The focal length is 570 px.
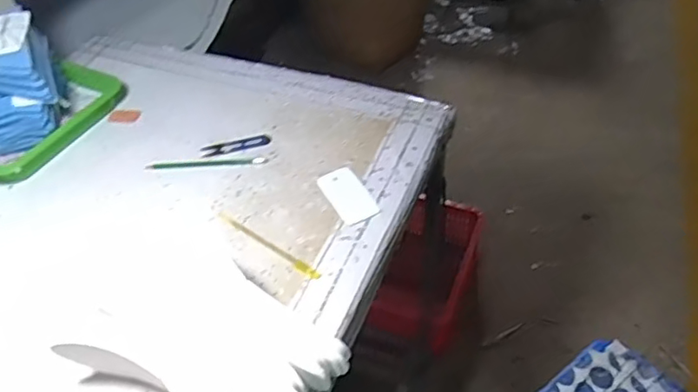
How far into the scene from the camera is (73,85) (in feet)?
3.287

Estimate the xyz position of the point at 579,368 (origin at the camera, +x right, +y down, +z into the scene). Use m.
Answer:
(0.366, 0.273, 0.904)

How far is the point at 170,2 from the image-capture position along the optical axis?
161.7 cm

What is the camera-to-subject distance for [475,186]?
2.392m

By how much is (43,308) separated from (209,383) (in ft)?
0.971

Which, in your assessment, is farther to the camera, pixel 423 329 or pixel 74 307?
pixel 423 329

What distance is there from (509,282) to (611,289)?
30.2 cm

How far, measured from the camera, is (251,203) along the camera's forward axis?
800mm

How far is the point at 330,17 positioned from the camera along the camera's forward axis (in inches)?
98.49

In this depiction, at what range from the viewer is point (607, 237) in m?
2.026

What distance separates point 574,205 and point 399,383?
1033 mm

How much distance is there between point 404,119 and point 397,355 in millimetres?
814

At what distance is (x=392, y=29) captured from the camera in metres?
2.447

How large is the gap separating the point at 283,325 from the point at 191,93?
1.822 ft

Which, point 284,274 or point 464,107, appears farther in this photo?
point 464,107

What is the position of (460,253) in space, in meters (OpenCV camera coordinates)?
(0.321, 0.166, 1.638)

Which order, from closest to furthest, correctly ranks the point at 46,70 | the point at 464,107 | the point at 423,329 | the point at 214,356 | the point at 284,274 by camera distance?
1. the point at 214,356
2. the point at 284,274
3. the point at 46,70
4. the point at 423,329
5. the point at 464,107

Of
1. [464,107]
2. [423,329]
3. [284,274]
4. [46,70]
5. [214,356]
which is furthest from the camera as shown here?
[464,107]

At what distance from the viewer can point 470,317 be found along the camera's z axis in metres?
1.583

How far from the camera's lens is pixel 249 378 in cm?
55.5

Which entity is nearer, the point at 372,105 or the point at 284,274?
the point at 284,274

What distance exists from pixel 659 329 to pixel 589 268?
248mm

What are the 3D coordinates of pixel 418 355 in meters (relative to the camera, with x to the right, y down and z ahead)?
(0.185, 0.426, 1.524)
